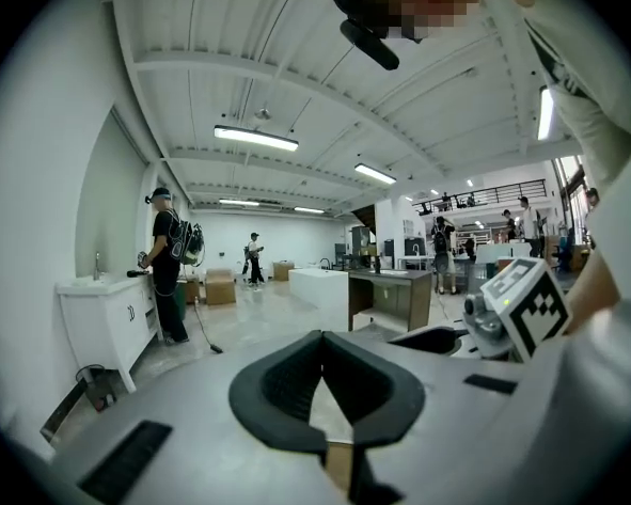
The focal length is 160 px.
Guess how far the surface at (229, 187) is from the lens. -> I'd say 4284 mm.
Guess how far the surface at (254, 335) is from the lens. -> I'd say 1844 mm.
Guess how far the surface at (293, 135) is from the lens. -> I'd say 2365 mm.
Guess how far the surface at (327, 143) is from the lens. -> I'd say 2624 mm.
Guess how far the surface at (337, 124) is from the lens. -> I'd say 2117 mm.
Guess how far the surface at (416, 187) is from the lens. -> I'd say 3991 mm.
